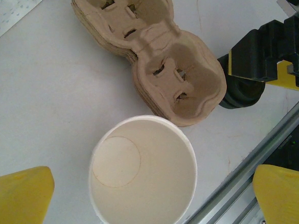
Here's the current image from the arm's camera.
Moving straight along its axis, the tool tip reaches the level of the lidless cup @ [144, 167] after 117 mm.
